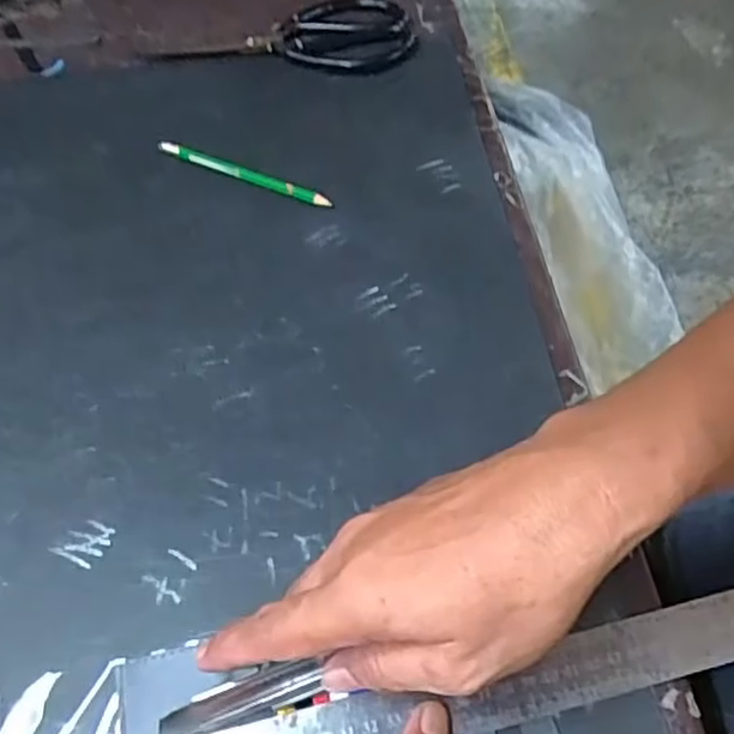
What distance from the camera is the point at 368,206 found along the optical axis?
495mm

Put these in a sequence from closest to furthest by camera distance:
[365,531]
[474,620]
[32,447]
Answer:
[474,620]
[365,531]
[32,447]

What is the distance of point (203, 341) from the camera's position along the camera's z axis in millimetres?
431

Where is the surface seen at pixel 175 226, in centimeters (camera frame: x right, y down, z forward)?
(-12.7, -9.3, 48.9)

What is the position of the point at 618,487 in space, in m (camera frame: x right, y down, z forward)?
(0.086, 0.041, 0.252)

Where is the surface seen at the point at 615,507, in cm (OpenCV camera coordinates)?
(8.4, 4.8, 25.0)

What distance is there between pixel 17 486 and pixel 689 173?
1.725m

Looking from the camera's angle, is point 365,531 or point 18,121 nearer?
point 365,531

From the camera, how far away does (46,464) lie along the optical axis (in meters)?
0.387

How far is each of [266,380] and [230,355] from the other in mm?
28

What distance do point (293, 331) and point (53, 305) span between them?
0.154 m

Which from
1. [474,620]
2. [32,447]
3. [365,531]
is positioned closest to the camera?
[474,620]

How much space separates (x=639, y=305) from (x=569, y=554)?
1134 millimetres

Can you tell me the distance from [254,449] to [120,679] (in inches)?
4.91

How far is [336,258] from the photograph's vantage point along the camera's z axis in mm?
463

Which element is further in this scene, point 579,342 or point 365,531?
point 579,342

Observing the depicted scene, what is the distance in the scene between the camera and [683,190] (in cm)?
169.2

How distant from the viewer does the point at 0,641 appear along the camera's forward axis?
334 millimetres

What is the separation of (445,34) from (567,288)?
2.786 ft

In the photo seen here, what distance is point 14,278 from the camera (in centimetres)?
47.2

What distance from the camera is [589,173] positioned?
1392mm

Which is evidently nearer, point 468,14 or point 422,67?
point 422,67

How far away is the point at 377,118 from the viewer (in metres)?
0.544
